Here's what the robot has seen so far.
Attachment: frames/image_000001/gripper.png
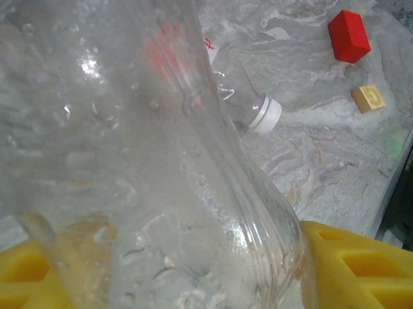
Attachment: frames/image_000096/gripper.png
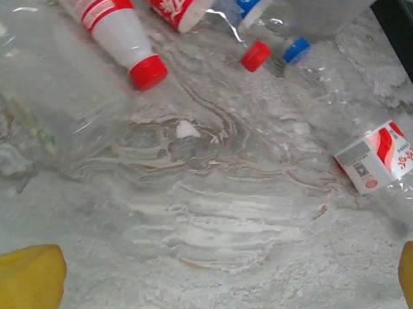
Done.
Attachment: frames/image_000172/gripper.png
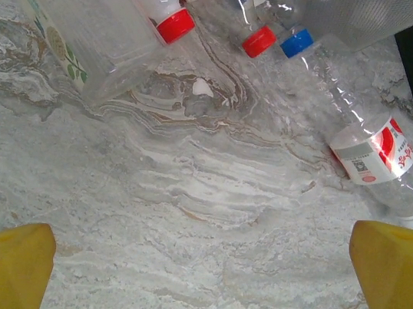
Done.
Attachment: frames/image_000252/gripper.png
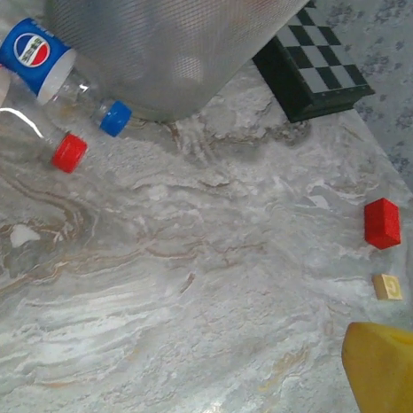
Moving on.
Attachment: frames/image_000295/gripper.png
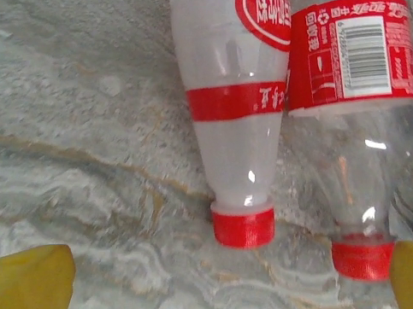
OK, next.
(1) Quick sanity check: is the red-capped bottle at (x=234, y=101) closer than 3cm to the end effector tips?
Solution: nope
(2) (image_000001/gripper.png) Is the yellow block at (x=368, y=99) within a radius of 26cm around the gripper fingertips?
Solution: nope
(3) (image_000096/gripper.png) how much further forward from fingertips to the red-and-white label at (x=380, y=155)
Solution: ~20cm
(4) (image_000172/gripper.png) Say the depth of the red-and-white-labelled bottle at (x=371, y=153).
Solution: ~29cm
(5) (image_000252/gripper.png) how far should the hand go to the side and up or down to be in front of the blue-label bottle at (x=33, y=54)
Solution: 11cm left, then 7cm up
